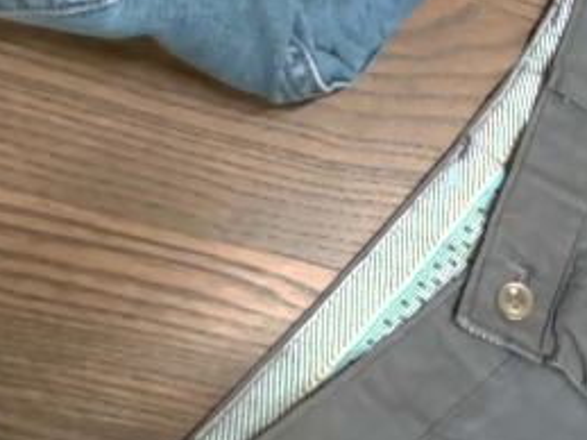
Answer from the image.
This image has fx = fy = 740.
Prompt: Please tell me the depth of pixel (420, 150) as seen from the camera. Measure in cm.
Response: Roughly 29.3 centimeters.

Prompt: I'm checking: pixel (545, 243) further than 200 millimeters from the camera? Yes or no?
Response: Yes.

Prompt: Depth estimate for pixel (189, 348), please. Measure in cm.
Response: Roughly 27.3 centimeters.

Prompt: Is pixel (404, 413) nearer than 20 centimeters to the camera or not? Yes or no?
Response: No.

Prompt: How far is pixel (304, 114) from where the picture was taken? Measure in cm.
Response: Roughly 29.0 centimeters.

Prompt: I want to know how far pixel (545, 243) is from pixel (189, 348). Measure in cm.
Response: Roughly 14.7 centimeters.

